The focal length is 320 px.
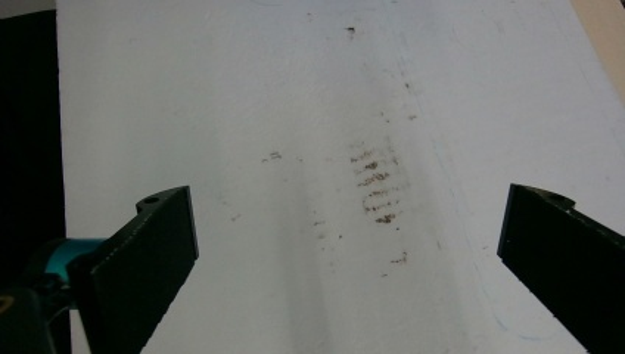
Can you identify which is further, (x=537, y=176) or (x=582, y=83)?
(x=582, y=83)

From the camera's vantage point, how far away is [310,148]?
0.268 metres

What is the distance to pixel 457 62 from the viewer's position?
0.304 m

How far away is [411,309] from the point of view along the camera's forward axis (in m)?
0.241

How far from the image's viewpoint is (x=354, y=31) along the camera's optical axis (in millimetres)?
302

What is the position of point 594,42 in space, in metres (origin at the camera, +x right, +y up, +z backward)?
(0.290, 0.139, -0.326)

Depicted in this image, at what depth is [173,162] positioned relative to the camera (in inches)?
10.02

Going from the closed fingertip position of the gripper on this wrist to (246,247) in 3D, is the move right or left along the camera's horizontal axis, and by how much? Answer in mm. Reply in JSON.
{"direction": "left", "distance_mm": 58}

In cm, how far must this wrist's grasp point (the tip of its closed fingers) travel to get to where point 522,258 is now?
5.7

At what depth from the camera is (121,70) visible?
271 mm

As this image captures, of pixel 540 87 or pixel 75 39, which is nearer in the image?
pixel 75 39

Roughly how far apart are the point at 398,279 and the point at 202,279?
0.148 m

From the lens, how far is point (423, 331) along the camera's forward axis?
23.8 centimetres

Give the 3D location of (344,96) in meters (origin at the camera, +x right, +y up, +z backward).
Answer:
(0.029, 0.072, -0.283)

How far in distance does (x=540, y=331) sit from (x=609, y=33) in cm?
31.1

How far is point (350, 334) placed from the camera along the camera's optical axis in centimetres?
23.3

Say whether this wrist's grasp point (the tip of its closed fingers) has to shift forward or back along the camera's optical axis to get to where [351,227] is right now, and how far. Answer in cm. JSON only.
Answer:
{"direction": "forward", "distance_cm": 14.1}

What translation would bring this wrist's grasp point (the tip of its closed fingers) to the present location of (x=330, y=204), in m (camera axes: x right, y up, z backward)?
(0.007, -0.013, -0.145)

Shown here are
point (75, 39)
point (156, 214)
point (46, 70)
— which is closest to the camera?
point (156, 214)

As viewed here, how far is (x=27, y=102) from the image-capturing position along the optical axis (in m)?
0.281

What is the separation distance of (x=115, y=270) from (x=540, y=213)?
0.100 meters

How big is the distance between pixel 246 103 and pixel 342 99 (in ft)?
0.274

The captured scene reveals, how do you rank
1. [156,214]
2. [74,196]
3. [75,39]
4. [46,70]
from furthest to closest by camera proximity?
[46,70] > [75,39] > [74,196] > [156,214]

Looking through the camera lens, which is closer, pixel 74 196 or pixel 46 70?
pixel 74 196

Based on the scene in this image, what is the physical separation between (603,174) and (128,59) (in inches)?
17.06

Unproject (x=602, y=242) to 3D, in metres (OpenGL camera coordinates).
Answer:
(0.061, -0.014, -0.066)

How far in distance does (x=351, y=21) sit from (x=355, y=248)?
212 millimetres
